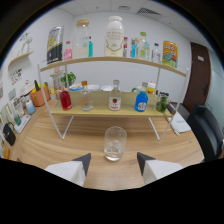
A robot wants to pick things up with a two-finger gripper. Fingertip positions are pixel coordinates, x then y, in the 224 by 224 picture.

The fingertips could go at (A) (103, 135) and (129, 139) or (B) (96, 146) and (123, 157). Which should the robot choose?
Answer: A

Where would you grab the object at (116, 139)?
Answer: [[102, 138], [129, 141]]

